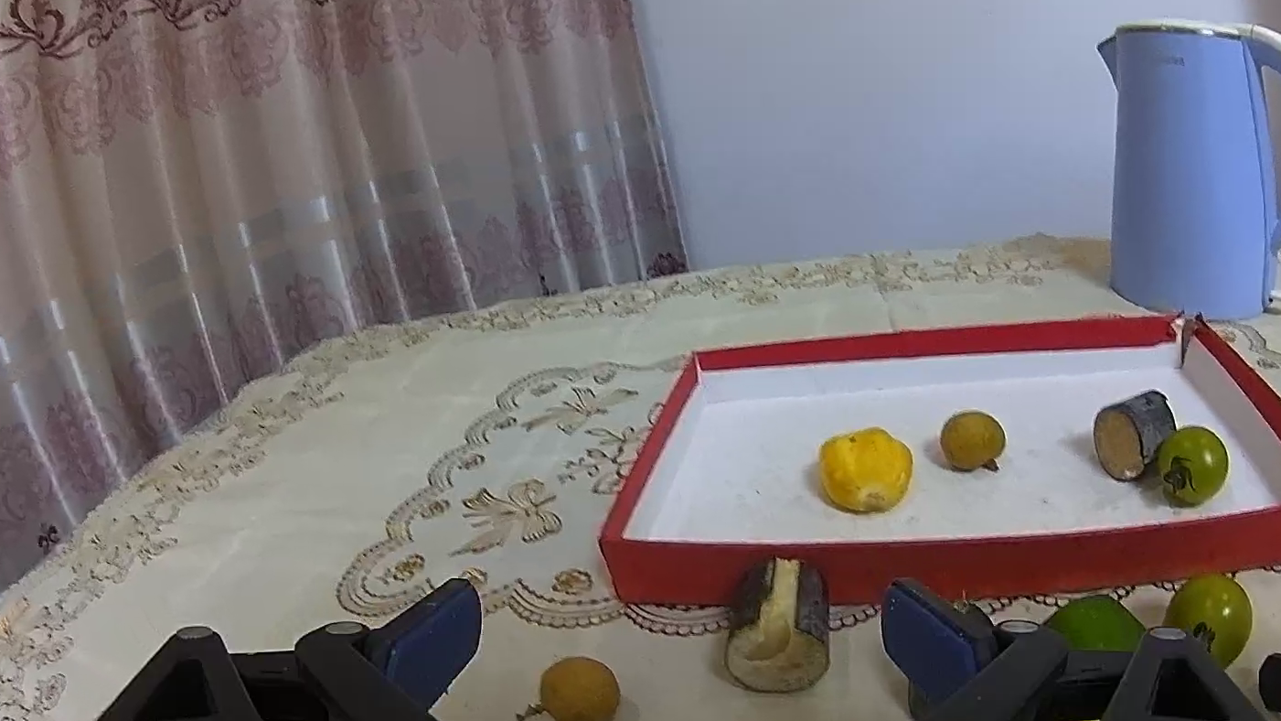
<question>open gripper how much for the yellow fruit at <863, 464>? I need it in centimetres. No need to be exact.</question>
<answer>4 centimeters.</answer>
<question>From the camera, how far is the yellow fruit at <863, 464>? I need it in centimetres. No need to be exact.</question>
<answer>29 centimeters.</answer>
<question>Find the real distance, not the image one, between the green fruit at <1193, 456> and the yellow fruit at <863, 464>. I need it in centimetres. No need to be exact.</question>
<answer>15 centimeters.</answer>
